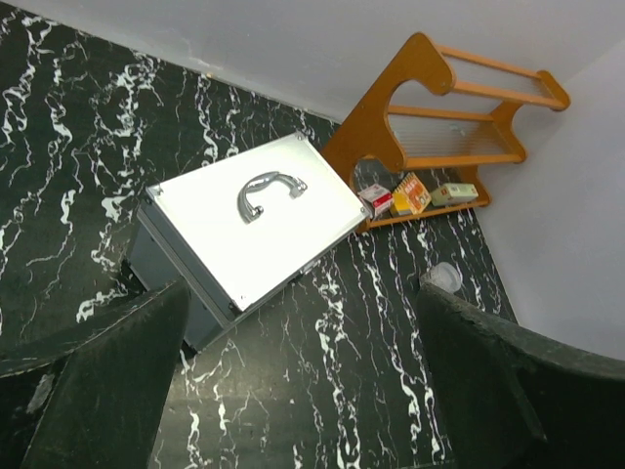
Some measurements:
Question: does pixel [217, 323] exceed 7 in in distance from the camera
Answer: Yes

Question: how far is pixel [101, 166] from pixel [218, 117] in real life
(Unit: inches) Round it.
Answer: About 10 in

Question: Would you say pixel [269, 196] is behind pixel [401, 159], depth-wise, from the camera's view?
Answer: No

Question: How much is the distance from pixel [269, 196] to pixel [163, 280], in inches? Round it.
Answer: About 6 in

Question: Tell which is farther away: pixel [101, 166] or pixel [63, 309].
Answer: Pixel [101, 166]

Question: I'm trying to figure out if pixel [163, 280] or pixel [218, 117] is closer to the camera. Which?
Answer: Pixel [163, 280]

